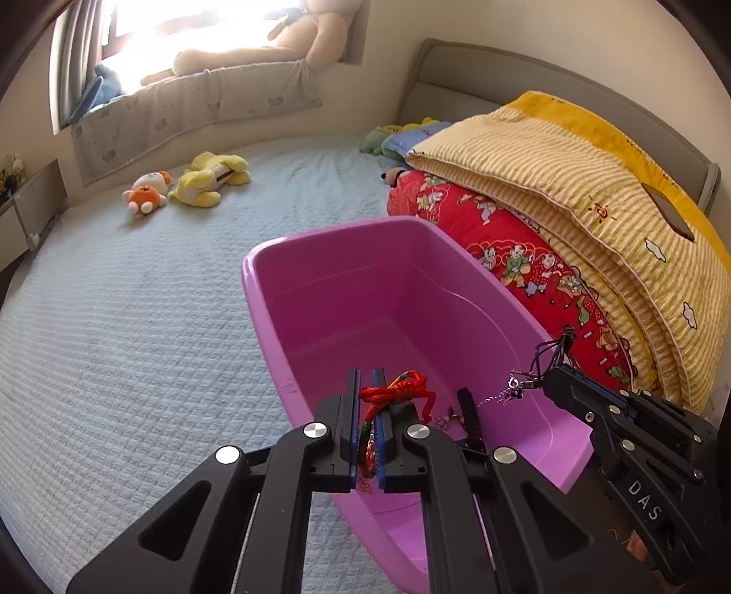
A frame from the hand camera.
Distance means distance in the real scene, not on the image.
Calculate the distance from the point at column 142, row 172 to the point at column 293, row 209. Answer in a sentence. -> The Euclidean distance from the point at column 142, row 172 to the point at column 293, row 209 measures 32.8 in.
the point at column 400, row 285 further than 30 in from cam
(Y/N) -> N
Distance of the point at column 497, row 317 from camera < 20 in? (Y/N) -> Y
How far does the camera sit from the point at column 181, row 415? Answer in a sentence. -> The distance from the camera to the point at column 181, row 415 is 12.3 in.
